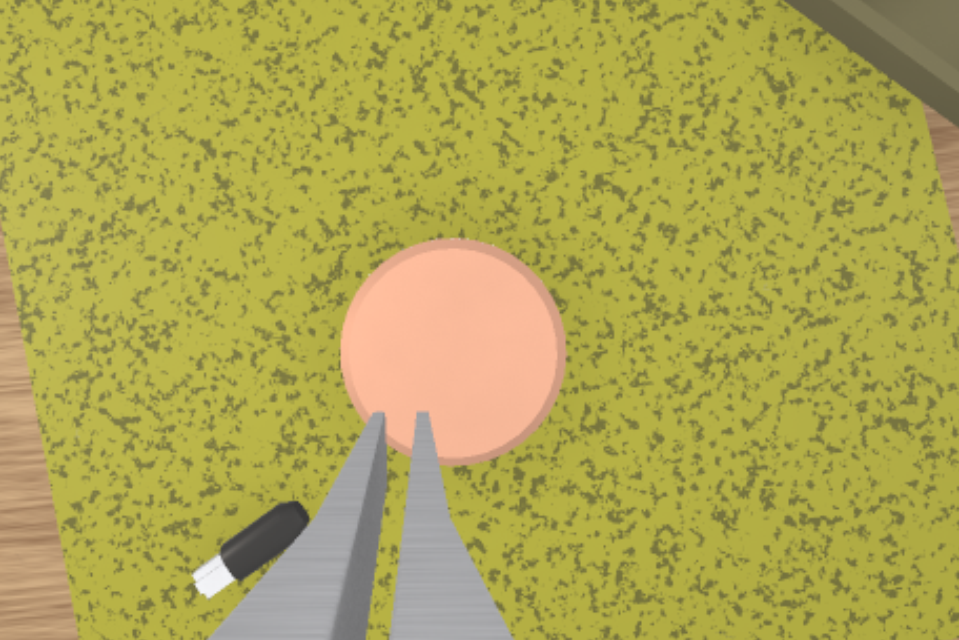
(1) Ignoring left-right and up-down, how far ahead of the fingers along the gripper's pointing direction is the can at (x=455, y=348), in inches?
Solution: Around 4.6 in.
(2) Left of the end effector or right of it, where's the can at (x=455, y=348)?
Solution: Right.
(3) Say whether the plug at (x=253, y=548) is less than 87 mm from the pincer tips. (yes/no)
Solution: No.
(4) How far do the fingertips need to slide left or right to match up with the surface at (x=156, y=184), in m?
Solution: Left by 0.117 m.
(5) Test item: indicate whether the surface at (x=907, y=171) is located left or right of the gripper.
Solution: Right.
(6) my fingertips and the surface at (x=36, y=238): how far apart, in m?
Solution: Around 0.237 m.
